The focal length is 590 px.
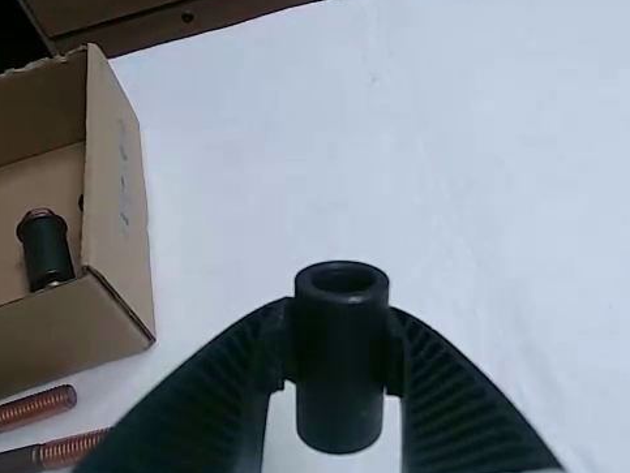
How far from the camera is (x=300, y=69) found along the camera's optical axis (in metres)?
0.315

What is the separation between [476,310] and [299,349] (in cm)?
10.5

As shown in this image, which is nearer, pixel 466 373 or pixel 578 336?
pixel 466 373

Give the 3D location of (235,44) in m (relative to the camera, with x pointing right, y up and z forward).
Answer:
(-0.046, 0.110, 0.341)

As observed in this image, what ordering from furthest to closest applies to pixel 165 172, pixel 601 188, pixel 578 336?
pixel 165 172
pixel 601 188
pixel 578 336

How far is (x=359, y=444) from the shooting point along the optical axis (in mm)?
128

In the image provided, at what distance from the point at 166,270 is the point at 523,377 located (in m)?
0.147

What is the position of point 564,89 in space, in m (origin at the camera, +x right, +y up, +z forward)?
(0.114, 0.067, 0.264)

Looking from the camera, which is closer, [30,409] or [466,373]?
[466,373]

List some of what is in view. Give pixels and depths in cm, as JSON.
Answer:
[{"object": "upright sleeve", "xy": [342, 360], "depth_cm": 11.9}]

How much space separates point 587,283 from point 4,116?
27.3 centimetres

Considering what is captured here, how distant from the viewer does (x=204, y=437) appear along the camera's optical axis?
90mm

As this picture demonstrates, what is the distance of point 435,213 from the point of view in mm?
238

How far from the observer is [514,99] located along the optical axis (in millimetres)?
267

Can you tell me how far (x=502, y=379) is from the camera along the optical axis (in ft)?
0.628

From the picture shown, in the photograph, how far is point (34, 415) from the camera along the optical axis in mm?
212

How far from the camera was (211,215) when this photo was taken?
0.265m

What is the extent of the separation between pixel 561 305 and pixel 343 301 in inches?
4.68
